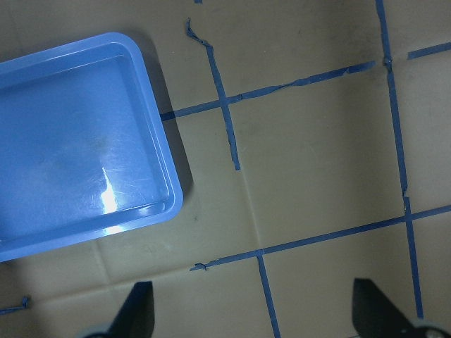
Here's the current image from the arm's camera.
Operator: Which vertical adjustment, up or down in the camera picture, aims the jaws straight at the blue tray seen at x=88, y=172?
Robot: Up.
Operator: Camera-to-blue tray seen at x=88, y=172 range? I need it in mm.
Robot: 487 mm.
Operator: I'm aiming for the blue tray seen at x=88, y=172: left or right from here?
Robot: Left.
